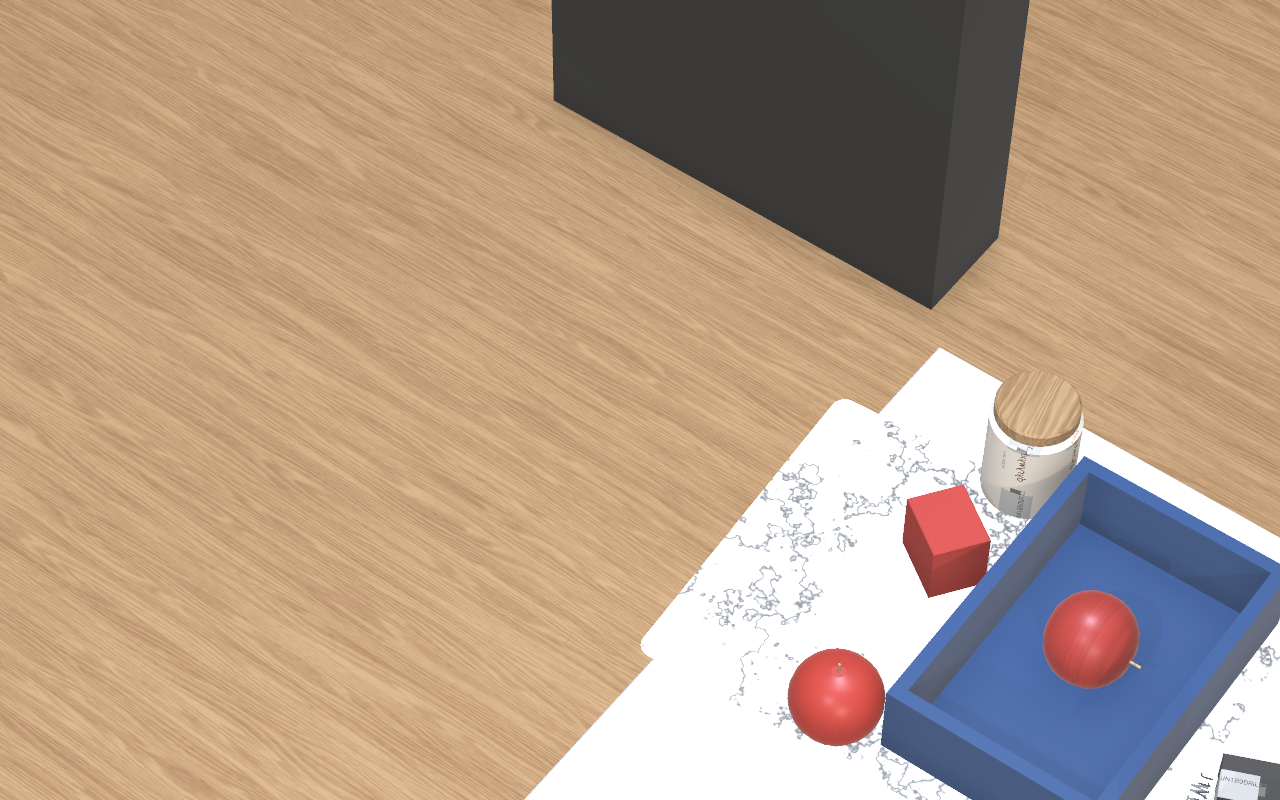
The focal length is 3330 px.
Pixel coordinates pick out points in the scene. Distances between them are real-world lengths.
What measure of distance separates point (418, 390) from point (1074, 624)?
1512mm

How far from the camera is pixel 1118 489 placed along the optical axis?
2790mm

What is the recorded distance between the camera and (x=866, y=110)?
13.020ft

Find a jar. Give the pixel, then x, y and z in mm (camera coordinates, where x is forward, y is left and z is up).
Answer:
[1030, 441], at (2778, -326, -35)

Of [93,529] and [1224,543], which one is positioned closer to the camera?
[1224,543]

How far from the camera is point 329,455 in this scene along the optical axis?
399.8 centimetres

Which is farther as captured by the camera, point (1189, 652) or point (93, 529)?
point (93, 529)

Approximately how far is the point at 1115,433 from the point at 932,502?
50.16 inches

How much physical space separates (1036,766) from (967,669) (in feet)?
0.352

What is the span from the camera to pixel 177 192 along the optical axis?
4266 mm

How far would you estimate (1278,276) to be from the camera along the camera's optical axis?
4186mm

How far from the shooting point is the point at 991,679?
2.753 meters

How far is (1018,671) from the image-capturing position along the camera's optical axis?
275.8 cm

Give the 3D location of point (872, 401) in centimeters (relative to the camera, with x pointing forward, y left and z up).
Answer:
(405.5, -28.3, -0.2)

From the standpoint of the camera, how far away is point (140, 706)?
3.768 metres

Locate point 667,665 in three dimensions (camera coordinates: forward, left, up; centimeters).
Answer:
(276.4, -2.3, -22.0)

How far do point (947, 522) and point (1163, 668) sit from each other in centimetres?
21.5

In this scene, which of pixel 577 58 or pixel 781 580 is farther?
pixel 577 58
